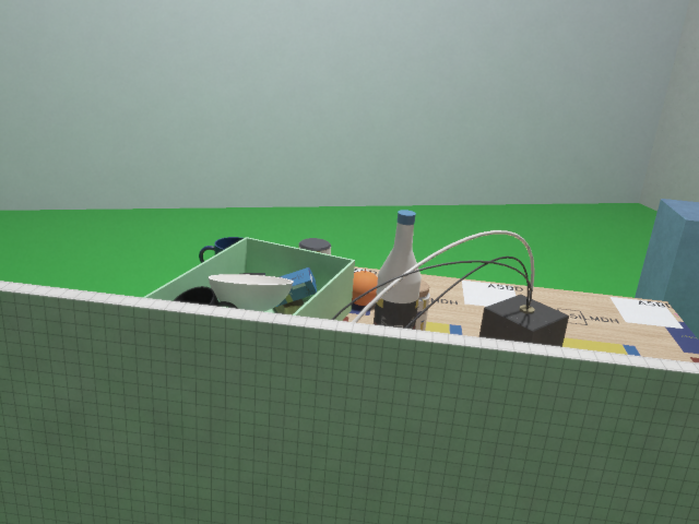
Q: How far from the camera would you say the bowl at pixel <250, 292> is? Reply in plain English.
A: Around 1.14 m.
Q: Measure the surface at <268, 298> to the bowl at pixel <250, 292>, straight line. Reply in plain English.
A: Just about 0.04 m.
Q: What's the depth to the surface at <308, 264>? Reply in plain English.
A: Around 1.40 m.
